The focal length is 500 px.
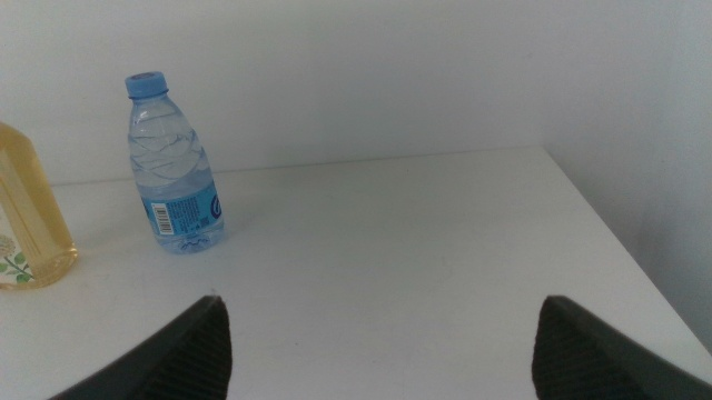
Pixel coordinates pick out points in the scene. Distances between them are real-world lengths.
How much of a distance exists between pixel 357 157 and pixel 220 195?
0.176 metres

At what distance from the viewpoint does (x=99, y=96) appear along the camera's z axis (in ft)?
1.982

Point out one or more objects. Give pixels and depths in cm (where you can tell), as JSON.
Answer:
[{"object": "table", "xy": [424, 256], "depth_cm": 44.1}, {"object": "tea bottle", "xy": [29, 217], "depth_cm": 43.3}, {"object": "water bottle", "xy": [174, 167]}]

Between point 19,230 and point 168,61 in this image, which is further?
point 168,61

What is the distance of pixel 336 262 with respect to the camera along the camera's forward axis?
0.444 meters

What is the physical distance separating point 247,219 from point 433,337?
25.8 cm

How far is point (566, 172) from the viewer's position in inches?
25.55

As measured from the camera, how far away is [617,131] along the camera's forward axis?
62.1 cm

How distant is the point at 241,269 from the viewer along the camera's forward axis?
0.449m

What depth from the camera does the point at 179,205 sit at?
45.3 cm

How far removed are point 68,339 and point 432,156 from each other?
0.438 meters

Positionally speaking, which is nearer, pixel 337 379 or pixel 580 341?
pixel 580 341

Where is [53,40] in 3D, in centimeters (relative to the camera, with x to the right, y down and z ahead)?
(-33.4, -18.4, 57.2)

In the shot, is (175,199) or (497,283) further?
(175,199)

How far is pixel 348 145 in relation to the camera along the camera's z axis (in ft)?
2.074

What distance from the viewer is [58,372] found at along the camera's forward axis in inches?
13.91

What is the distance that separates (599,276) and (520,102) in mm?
275

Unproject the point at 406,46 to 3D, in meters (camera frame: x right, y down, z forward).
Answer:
(0.066, -0.178, 0.573)
